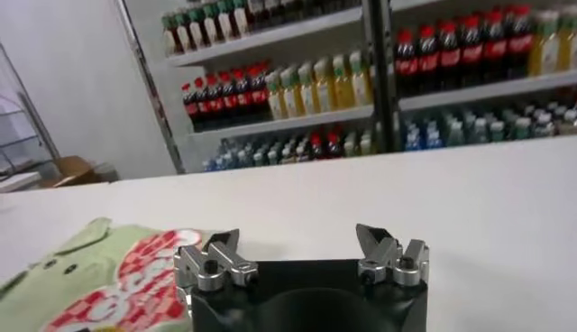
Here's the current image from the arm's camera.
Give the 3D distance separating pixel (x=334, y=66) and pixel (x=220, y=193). 852 millimeters
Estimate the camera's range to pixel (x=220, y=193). 535 millimeters
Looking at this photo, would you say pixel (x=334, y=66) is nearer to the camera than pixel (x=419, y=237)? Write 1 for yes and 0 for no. 0
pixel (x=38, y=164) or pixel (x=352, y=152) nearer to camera Pixel (x=352, y=152)
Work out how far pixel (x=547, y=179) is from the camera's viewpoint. 354 millimeters
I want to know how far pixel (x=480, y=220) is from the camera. 314 millimeters
